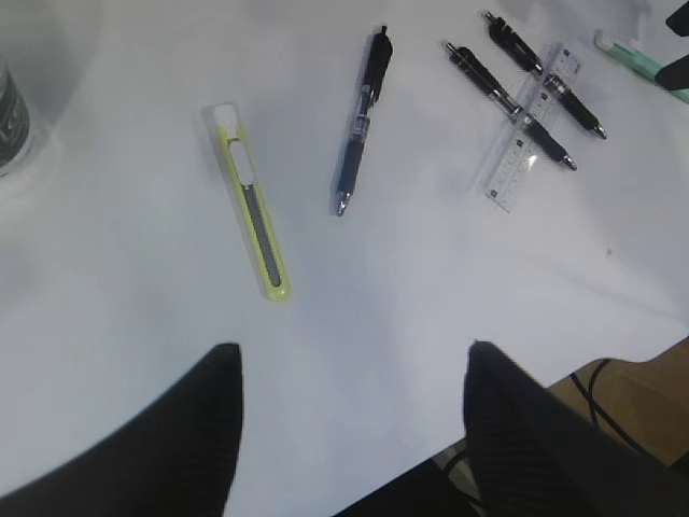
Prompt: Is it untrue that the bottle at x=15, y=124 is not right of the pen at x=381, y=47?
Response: no

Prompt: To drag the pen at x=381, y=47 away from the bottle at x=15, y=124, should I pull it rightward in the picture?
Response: yes

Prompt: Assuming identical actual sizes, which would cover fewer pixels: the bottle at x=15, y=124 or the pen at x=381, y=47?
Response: the pen

